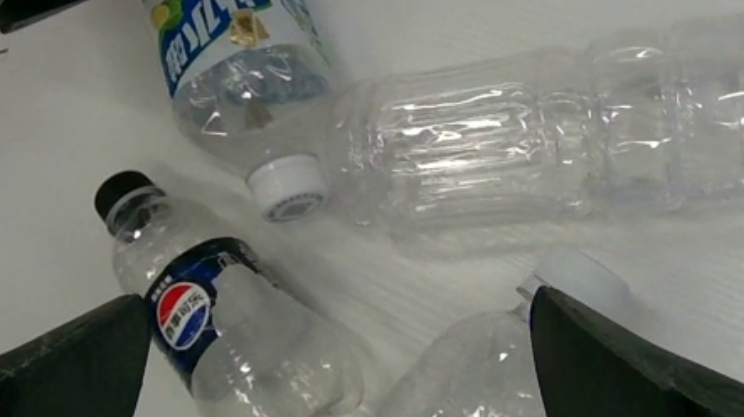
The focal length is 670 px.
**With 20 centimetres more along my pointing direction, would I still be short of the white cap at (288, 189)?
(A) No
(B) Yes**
A

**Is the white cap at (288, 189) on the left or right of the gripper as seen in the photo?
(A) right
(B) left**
B

